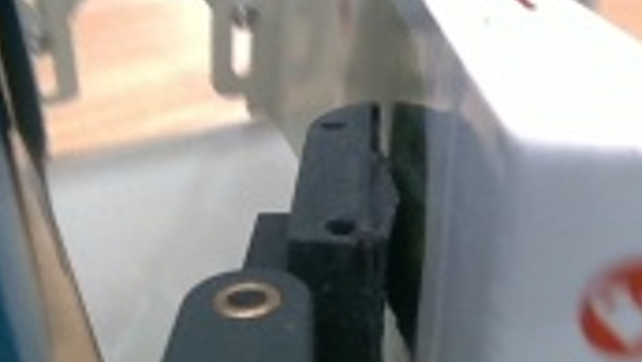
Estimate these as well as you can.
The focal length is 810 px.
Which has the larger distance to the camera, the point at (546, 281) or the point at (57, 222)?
point at (57, 222)

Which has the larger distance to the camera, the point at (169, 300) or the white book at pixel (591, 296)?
point at (169, 300)

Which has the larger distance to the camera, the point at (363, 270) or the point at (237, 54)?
point at (237, 54)

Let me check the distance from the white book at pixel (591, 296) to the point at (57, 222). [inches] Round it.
9

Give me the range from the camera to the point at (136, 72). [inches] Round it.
13

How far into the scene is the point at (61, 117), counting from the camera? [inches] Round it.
12

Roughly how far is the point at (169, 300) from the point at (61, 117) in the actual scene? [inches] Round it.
4

